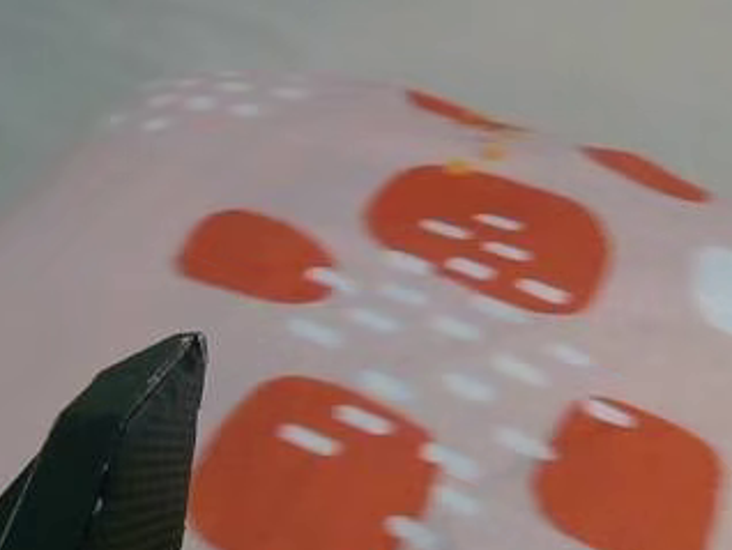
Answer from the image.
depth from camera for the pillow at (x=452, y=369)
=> 12.0 in.
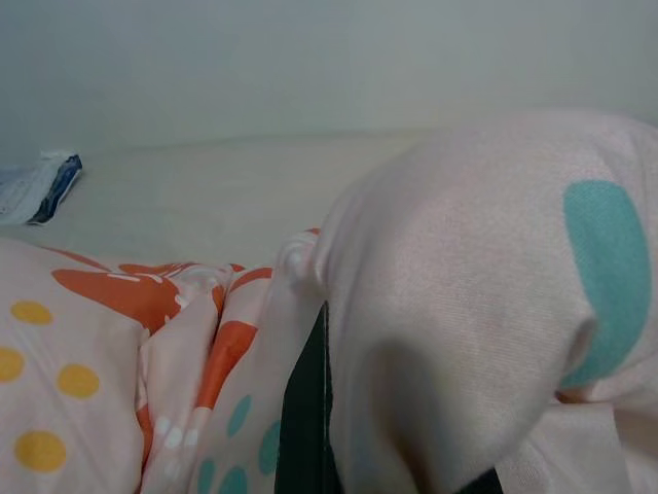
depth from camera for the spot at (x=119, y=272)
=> 9.7 in.
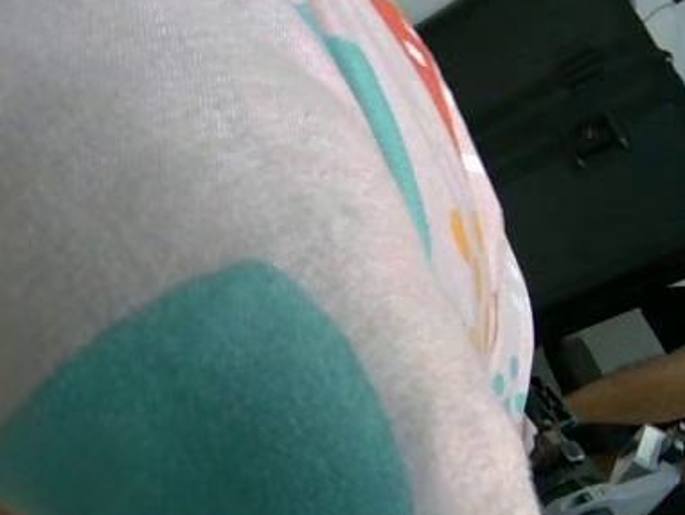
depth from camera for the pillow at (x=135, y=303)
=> 2.5 in.
